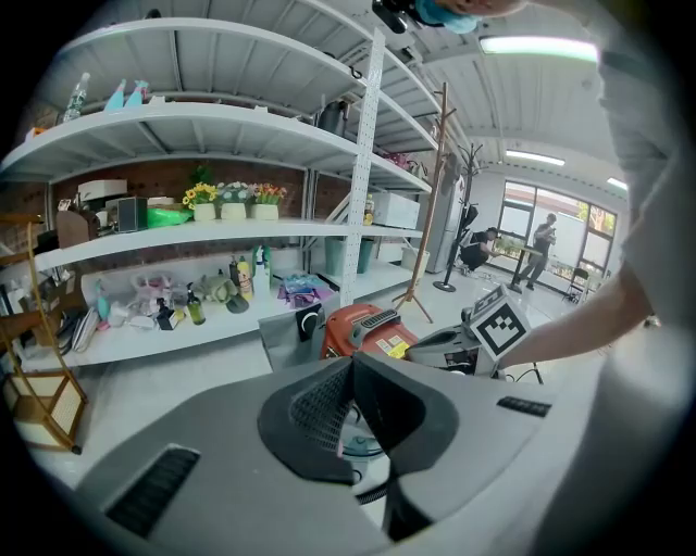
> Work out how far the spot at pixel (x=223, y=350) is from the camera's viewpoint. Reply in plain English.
68.8 cm or so.
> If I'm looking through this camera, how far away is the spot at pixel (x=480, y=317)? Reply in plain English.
Approximately 18.1 cm.
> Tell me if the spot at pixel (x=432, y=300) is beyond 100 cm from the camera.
Yes
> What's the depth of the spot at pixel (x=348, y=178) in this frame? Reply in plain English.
Roughly 137.7 cm from the viewpoint.
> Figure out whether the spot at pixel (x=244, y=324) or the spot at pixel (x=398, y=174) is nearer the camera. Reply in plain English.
The spot at pixel (x=244, y=324), I think.
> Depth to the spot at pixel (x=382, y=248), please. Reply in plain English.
That's 208.0 cm.
